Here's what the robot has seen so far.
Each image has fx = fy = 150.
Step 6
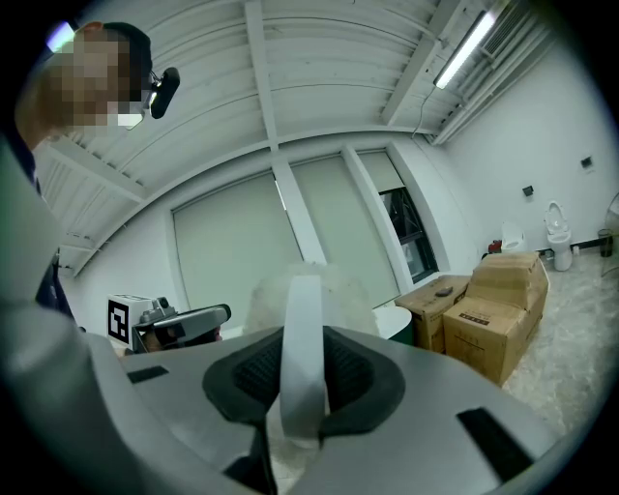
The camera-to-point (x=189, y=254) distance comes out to 1.5 m.
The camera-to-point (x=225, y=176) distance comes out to 1.5 m.
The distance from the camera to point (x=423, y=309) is 0.9 m.
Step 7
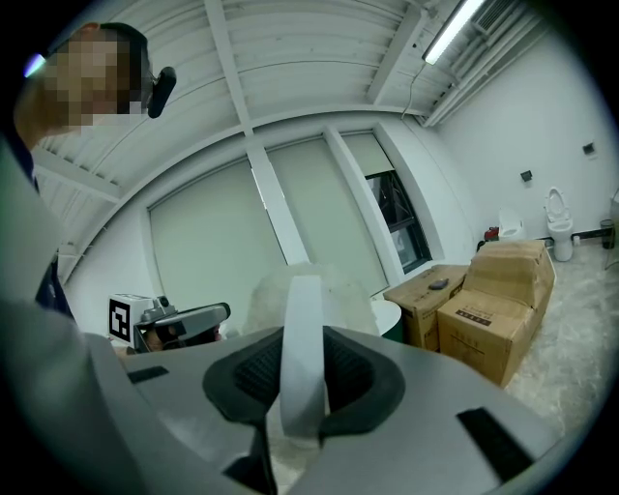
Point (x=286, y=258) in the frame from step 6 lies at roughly 1.6 m from the camera.
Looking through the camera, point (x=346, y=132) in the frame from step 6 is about 1.6 m away.
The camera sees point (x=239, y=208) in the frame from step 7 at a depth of 1.5 m.
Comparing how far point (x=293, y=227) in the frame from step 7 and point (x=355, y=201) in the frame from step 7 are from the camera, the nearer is point (x=293, y=227) in the frame from step 7.
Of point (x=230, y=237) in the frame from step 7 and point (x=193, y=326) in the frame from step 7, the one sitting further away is point (x=230, y=237) in the frame from step 7.
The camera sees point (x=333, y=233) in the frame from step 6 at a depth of 1.7 m.
